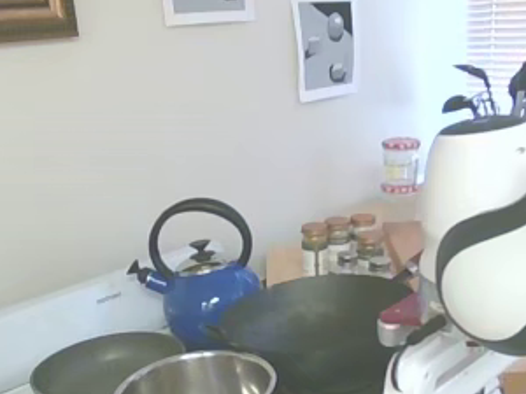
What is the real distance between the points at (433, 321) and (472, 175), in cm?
13.0
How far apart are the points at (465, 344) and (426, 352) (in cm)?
4.7
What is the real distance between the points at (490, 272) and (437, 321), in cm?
15.8
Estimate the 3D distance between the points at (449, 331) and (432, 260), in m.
0.064
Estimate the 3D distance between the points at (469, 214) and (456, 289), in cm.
10.5
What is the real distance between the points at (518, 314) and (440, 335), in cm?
16.9
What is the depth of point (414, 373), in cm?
56.8
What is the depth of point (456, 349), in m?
0.593
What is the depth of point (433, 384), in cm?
59.0
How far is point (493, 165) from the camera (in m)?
0.518
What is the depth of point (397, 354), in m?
0.563
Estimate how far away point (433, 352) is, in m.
0.576
